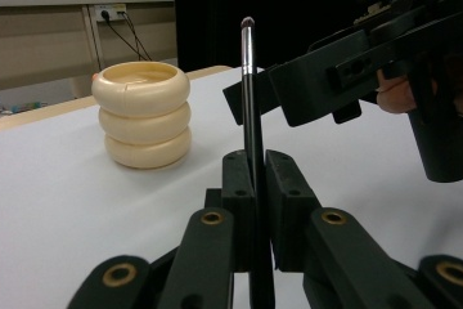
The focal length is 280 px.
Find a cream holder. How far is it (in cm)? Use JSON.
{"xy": [140, 89], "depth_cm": 26.3}
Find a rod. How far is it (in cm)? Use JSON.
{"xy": [261, 282], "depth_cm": 7.7}
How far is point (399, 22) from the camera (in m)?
0.110
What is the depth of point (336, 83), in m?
0.100
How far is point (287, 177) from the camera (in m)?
0.082
